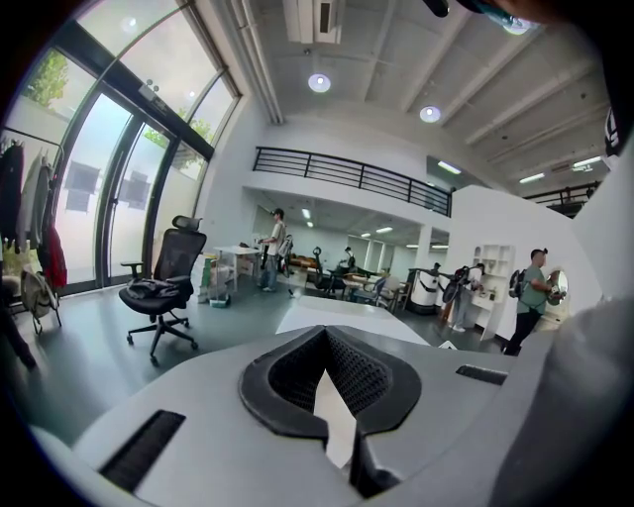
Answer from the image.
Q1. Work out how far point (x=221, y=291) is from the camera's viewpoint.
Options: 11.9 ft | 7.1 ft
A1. 7.1 ft

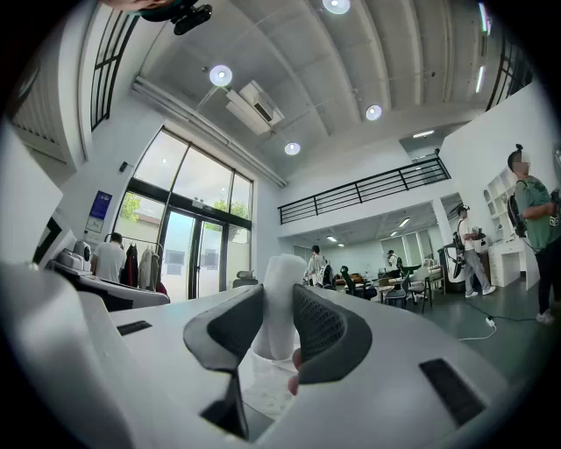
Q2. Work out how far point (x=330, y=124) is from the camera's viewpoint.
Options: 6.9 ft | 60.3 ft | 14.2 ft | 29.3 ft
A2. 14.2 ft

